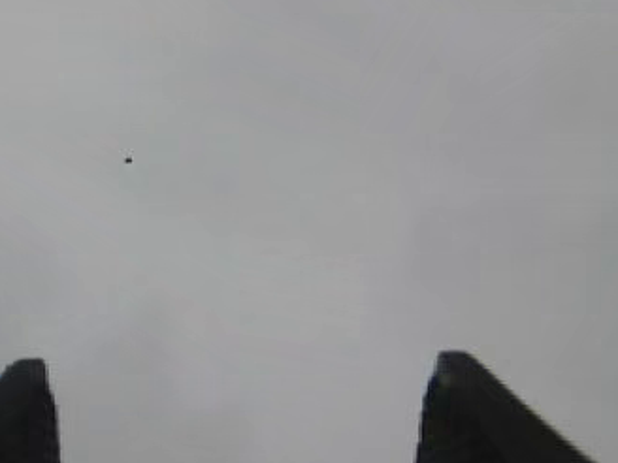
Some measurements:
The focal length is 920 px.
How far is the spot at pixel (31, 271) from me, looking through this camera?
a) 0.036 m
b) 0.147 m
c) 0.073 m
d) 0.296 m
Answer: d)
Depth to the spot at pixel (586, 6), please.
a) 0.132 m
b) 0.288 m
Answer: b)
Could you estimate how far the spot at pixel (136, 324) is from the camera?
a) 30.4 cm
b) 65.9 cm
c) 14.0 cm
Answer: a)
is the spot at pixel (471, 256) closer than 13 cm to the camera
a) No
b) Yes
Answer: a)
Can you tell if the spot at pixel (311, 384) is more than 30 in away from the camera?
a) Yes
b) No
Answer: b)
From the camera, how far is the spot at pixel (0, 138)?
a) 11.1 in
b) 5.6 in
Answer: a)
